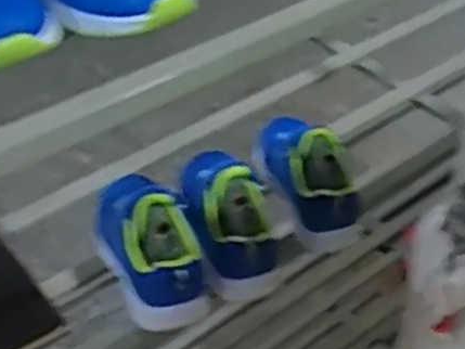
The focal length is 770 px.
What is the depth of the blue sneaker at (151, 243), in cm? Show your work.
Edges: (118, 179), (186, 326)
Physical size across the view ≈ 13.7 cm
Size in the image = sqrt((186 - 118)^2 + (326 - 179)^2) = 162 px
Distance = focal length * physical size / size in the image = 770 * 13.7 / 162 = 65.1 cm
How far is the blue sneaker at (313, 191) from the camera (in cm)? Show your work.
Edges: (275, 117), (351, 244)
Physical size across the view ≈ 13.8 cm
Size in the image = sqrt((351 - 275)^2 + (244 - 117)^2) = 148 px
Distance = focal length * physical size / size in the image = 770 * 13.8 / 148 = 71.8 cm
